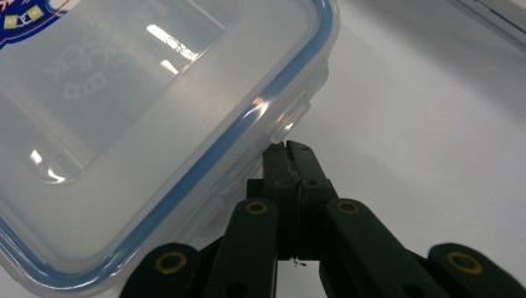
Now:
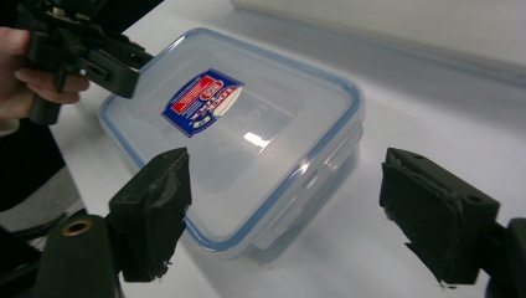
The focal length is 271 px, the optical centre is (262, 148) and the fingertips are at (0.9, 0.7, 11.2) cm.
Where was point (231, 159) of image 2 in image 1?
[97, 107]
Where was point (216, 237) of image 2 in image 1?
[70, 263]
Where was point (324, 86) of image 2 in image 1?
out of view
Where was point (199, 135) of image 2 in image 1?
[18, 49]
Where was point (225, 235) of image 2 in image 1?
[88, 257]
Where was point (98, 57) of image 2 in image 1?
out of view
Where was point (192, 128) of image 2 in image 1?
[3, 30]
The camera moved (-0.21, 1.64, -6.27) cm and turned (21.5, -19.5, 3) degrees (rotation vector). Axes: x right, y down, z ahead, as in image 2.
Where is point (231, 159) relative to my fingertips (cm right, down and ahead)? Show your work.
Match in image 1: (97, 107)
Lens distortion: small
Without the rotation = (97, 107) rotated by (-21.5, 19.5, -3) degrees = (205, 215)
Disparity in y = 215 − 159 = 56 px
Pixels from centre = 215 − 148 = 67 px
Depth = (focal length × move down − pixels from centre × move ahead) ÷ disparity = (271 × 1.64 − 67 × (-6.27)) ÷ 56 = (444.44 − (-420.09)) ÷ 56 = 864.53 ÷ 56 = 15.4 cm
Right of the camera = (x − centre x) × depth ÷ focal length = (231 − 262) × 15.4 ÷ 271 = -1.8 cm
Down from the camera = (y − centre y) × depth ÷ focal length = (159 − 148) × 15.4 ÷ 271 = 0.6 cm
Offset = (right, down, depth) − fingertips = (-1.8, 0.6, 15.4) − (0.9, 0.7, 11.2) = (-2.7, -0.1, 4.2) cm
Between the fingers? no
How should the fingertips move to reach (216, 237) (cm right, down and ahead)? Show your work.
Match in image 1: (70, 263)
Lens distortion: small
Without the rotation = (70, 263) rotated by (-21.5, 19.5, -3) degrees = (165, 385)
Disparity in y = 385 − 237 = 148 px
Pixels from centre = 385 − 148 = 237 px
Depth = (focal length × move down − pixels from centre × move ahead) ÷ disparity = (271 × 1.64 − 237 × (-6.27)) ÷ 148 = (444.44 − (-1485.99)) ÷ 148 = 1930.43 ÷ 148 = 13.0 cm
Right of the camera = (x − centre x) × depth ÷ focal length = (216 − 262) × 13.0 ÷ 271 = -2.2 cm
Down from the camera = (y − centre y) × depth ÷ focal length = (237 − 148) × 13.0 ÷ 271 = 4.3 cm
Offset = (right, down, depth) − fingertips = (-2.2, 4.3, 13.0) − (0.9, 0.7, 11.2) = (-3.1, 3.6, 1.8) cm
Between the fingers? no
